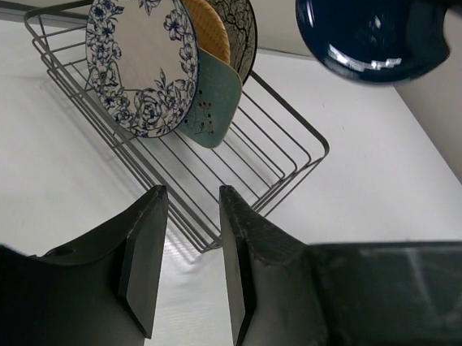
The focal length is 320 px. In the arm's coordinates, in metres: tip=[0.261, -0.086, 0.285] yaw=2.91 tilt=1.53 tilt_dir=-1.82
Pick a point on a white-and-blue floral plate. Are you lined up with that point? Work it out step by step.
White-and-blue floral plate: pixel (141, 39)
Where the gripper would land if lowered vertically: (124, 306)
Gap right in the image ≈ -0.037 m, ignoring height (the point only appears right of the landing spot because of the viewpoint)
Gap up in the image ≈ 0.302 m
Image right, in the arm's axes = (cos(yaw), sin(yaw)) = (cos(2.91), sin(2.91)) = (-0.973, 0.230)
Image up, in the arm's axes = (-sin(yaw), cos(yaw)) = (-0.230, -0.973)
Move = gap right · image right + gap up · image up = -0.037 · (-0.973, 0.230) + 0.302 · (-0.230, -0.973) = (-0.033, -0.302) m
Target = tip + move = (0.261, -0.086) + (-0.033, -0.302) = (0.228, -0.388) m
Distance to move = √((-0.033)² + (-0.302)²) = 0.304 m
Lined up (within 0.02 m)? 0.304 ≥ 0.02, so no
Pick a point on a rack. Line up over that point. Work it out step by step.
Rack: pixel (271, 147)
Where the gripper would land if lowered vertically: (124, 306)
Gap right in the image ≈ 0.222 m
Gap up in the image ≈ 0.278 m
Image right, in the arm's axes = (cos(yaw), sin(yaw)) = (cos(2.91), sin(2.91)) = (-0.973, 0.230)
Image up, in the arm's axes = (-sin(yaw), cos(yaw)) = (-0.230, -0.973)
Move = gap right · image right + gap up · image up = 0.222 · (-0.973, 0.230) + 0.278 · (-0.230, -0.973) = (-0.280, -0.219) m
Target = tip + move = (0.261, -0.086) + (-0.280, -0.219) = (-0.019, -0.305) m
Distance to move = √((-0.280)² + (-0.219)²) = 0.355 m
Lined up before the move (within 0.02 m)? 0.355 ≥ 0.02, so no
